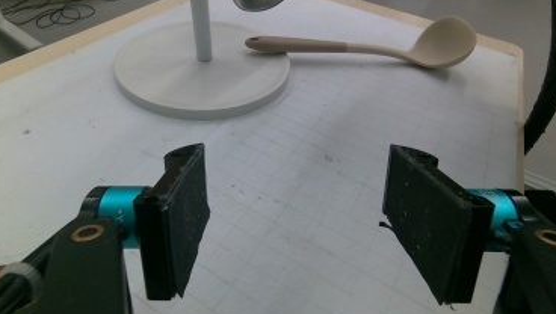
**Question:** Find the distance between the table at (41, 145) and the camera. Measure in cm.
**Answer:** around 28.4cm

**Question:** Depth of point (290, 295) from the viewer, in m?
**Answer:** around 0.219m

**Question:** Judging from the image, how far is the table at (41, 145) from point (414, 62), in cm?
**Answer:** around 44.8cm

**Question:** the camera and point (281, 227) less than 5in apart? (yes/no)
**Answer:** no

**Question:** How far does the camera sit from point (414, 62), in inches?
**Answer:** around 17.8in

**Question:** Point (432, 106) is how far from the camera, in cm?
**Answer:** around 39.6cm

